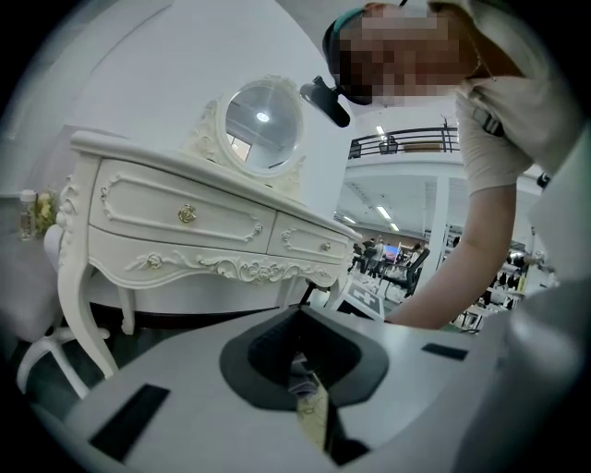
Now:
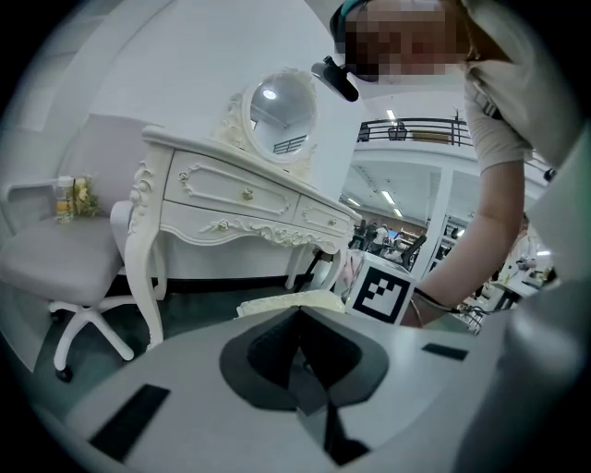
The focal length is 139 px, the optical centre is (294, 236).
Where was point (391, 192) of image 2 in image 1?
[387, 207]
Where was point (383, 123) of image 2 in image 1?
[373, 138]
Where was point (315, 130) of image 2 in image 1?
[302, 140]
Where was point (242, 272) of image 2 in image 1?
[222, 307]
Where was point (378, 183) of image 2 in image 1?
[372, 199]
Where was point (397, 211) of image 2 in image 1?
[393, 225]
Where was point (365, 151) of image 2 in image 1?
[357, 167]
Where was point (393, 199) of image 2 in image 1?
[389, 213]
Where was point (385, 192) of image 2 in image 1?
[380, 207]
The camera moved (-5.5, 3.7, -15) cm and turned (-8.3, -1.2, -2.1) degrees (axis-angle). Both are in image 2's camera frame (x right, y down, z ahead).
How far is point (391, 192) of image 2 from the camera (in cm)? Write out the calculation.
In image 1: (387, 207)
Lens distortion: too large to triangulate
Depth by eye ≈ 405.1 cm
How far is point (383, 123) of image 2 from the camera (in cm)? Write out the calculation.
In image 1: (373, 138)
Lens distortion: too large to triangulate
Depth by eye ≈ 255.7 cm
